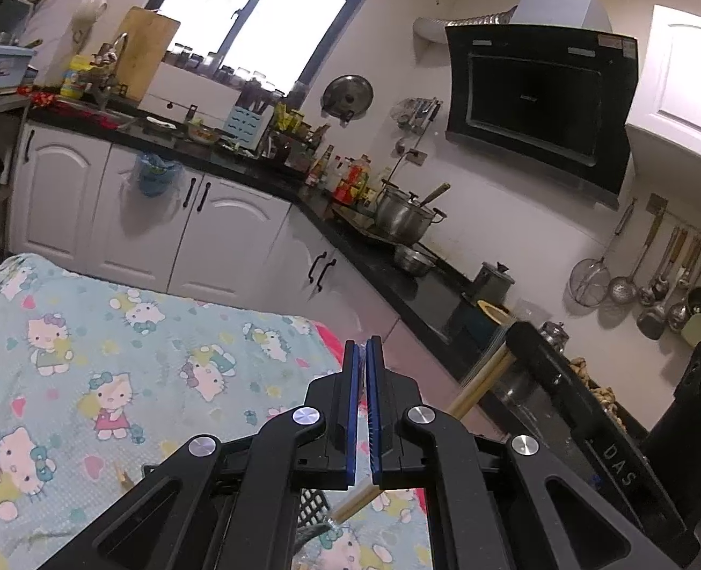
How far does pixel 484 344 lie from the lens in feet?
2.44

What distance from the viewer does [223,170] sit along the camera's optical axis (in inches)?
46.44

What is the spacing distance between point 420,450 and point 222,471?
0.152ft

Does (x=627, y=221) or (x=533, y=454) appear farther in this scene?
(x=627, y=221)

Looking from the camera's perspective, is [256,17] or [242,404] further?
[256,17]

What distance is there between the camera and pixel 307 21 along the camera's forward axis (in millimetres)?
1479

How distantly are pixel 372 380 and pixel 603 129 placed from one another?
114.6 cm

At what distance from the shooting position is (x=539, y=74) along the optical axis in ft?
2.82

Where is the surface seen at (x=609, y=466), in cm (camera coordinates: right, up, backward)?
(10.0, -7.2, -8.4)

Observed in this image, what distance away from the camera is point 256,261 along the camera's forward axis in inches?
57.22

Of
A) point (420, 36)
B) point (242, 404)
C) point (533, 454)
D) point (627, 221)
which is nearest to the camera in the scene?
point (533, 454)

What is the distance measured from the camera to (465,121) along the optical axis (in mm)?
1290

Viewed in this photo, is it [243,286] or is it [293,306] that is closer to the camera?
[293,306]

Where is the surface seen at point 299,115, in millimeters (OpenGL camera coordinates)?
(-281, 922, -1625)

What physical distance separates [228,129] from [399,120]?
97.6 cm

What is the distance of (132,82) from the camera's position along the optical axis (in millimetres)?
1138

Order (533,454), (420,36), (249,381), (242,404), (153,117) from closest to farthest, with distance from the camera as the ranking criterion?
(533,454) < (242,404) < (249,381) < (153,117) < (420,36)

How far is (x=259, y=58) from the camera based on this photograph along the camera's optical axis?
4.895ft

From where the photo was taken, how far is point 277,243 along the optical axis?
1441 mm

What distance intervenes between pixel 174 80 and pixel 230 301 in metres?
1.19

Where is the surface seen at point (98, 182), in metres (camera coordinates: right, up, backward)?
(-0.960, 0.375, -0.942)

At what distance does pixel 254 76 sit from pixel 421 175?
1.08m

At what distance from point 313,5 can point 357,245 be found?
159.0 cm
